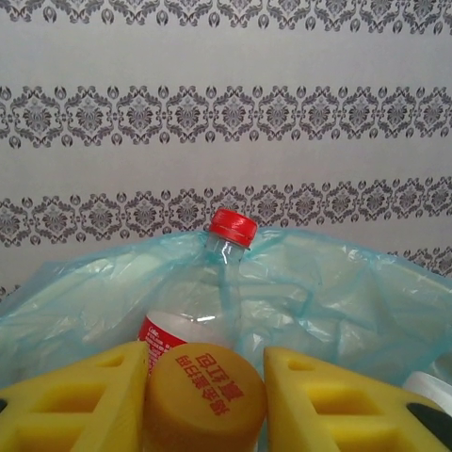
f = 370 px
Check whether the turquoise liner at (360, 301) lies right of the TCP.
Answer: Yes
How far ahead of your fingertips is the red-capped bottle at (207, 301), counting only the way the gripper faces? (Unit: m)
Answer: 0.135 m
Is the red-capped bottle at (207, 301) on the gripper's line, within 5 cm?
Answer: No
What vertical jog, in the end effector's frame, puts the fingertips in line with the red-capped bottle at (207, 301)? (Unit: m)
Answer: Down by 0.082 m
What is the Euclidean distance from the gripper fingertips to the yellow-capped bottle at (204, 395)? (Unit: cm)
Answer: 1.3 cm
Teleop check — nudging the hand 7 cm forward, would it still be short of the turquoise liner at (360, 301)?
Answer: Yes
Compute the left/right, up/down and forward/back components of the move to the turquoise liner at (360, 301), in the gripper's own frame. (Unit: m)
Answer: Right by 0.100 m, down by 0.075 m and forward by 0.125 m
